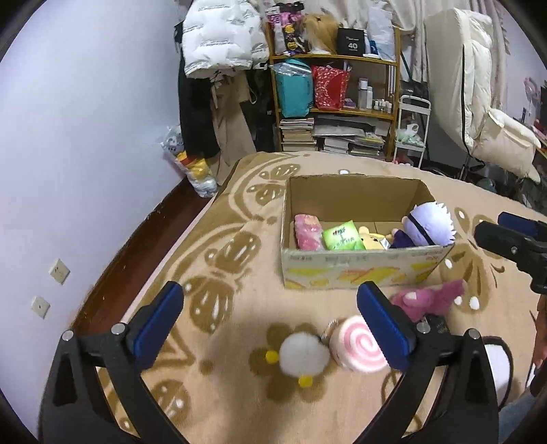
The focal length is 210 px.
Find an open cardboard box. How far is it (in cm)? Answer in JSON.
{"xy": [359, 270], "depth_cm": 25.7}
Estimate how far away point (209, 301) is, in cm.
31.8
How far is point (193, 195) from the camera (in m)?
1.371
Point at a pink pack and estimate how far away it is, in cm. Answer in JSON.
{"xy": [308, 232], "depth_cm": 34.1}
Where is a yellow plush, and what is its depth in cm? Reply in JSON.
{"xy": [371, 239], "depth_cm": 31.2}
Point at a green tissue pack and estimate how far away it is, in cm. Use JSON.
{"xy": [342, 237], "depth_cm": 30.0}
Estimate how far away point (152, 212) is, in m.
1.100
